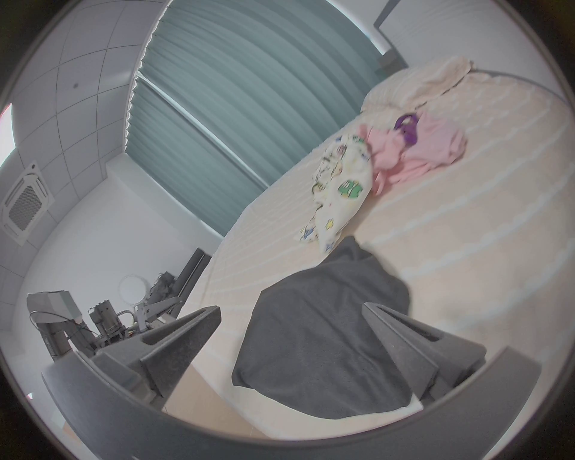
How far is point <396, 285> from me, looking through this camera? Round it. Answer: About 0.16m.
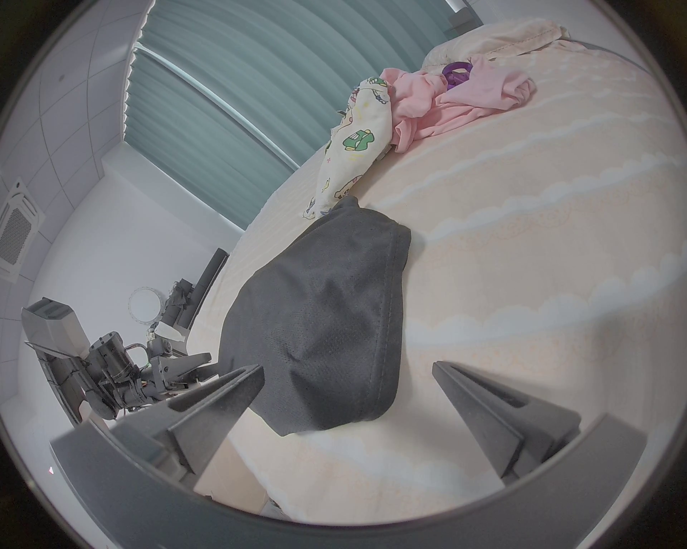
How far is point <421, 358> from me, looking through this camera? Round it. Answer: About 0.10m.
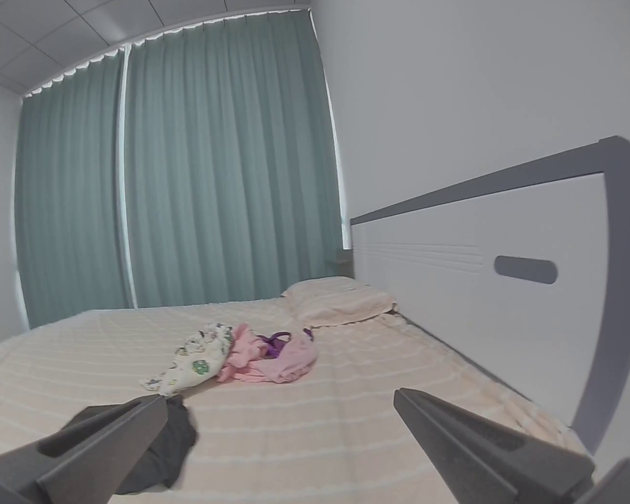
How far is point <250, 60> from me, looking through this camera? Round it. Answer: About 1.81m.
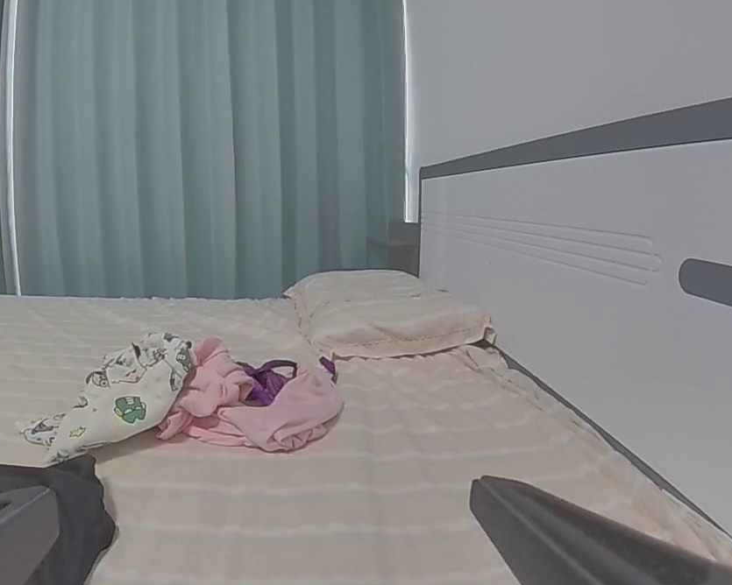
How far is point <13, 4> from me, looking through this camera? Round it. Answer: About 1.43m.
